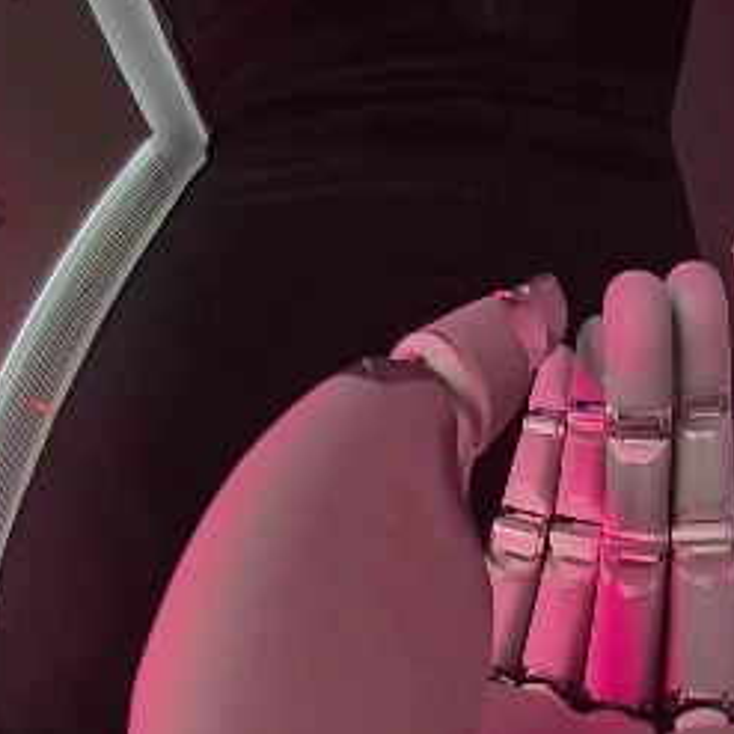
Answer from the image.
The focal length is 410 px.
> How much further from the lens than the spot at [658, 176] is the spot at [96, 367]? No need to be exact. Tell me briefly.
The spot at [96, 367] sits 376mm further back.
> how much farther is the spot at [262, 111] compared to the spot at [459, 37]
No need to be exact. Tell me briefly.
About 426mm.
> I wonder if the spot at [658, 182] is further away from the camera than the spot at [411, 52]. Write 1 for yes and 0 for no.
0
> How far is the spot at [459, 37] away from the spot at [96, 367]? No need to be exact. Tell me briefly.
That's roughly 1396mm.
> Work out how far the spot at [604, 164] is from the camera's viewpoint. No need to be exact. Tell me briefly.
The camera is 902mm from the spot at [604, 164].
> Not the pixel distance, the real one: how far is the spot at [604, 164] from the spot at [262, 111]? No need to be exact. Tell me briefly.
1234mm
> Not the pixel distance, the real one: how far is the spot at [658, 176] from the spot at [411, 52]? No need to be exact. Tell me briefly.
It's about 791mm.
